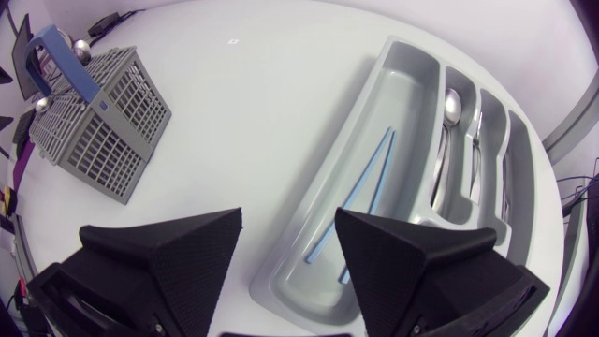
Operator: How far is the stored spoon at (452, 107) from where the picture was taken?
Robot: Approximately 0.228 m.
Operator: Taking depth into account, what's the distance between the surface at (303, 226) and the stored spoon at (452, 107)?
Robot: Approximately 0.258 m.
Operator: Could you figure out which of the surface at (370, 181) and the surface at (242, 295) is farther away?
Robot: The surface at (370, 181).
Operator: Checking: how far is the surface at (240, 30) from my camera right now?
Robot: Approximately 0.369 m.
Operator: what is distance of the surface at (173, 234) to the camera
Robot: Approximately 0.055 m.
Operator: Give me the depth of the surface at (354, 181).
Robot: Approximately 0.207 m.
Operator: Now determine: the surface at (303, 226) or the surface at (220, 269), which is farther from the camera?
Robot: The surface at (303, 226).
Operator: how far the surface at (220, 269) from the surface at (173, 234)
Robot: Approximately 0.038 m.
